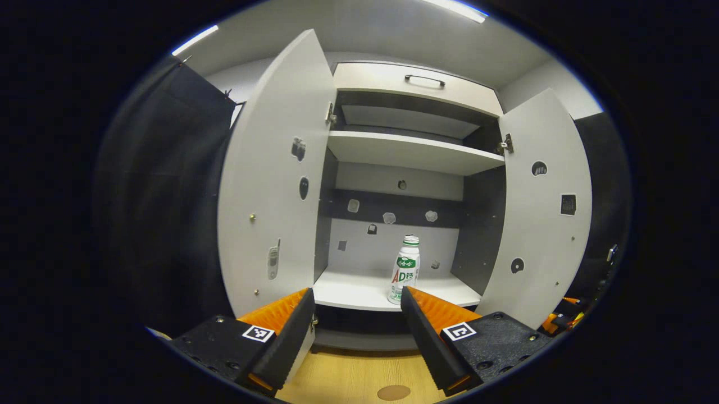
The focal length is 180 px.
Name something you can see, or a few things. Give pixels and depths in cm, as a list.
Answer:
- closed drawer [415,84]: 37.8 cm
- white bottle [404,269]: 38.0 cm

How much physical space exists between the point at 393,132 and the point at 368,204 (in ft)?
1.100

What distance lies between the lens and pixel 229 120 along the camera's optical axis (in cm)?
77.4

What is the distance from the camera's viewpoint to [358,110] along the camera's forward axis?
524 millimetres

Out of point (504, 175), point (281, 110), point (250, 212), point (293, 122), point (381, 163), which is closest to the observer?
point (250, 212)

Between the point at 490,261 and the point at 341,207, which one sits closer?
the point at 490,261

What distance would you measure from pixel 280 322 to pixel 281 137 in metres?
0.218

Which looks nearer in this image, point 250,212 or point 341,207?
point 250,212

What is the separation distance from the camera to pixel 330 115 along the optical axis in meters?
0.377

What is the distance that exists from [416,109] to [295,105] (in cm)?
41.0

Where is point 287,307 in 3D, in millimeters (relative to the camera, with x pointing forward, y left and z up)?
(102, 51, -83)

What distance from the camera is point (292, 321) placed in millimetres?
84

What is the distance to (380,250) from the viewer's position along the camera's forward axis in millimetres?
643

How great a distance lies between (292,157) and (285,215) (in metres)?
0.094

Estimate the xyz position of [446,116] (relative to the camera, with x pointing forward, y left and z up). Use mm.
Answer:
(457, -278, 320)

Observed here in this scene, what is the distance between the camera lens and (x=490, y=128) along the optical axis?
403 mm

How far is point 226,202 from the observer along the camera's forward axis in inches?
4.86

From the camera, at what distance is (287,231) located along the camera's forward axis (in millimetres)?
246
